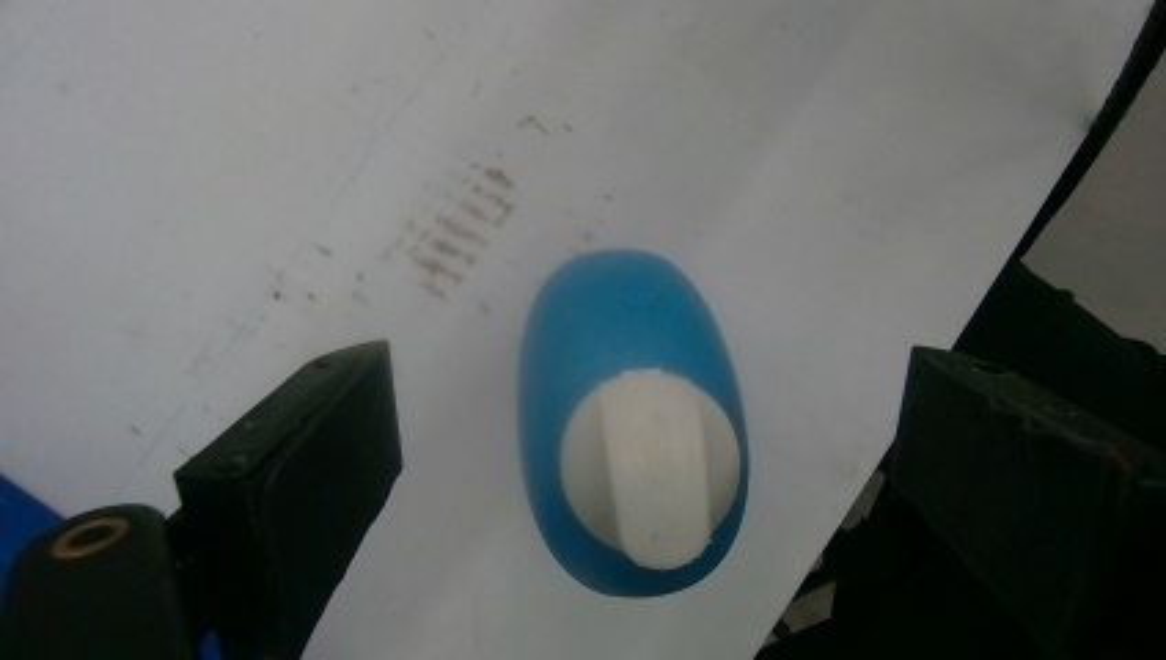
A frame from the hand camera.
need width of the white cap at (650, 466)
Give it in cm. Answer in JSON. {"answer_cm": 3.2}
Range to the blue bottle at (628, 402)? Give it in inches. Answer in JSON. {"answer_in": 4.2}
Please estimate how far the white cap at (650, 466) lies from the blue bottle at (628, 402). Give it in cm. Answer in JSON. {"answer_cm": 1.2}
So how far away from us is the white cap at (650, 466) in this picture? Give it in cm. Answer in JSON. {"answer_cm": 9.9}
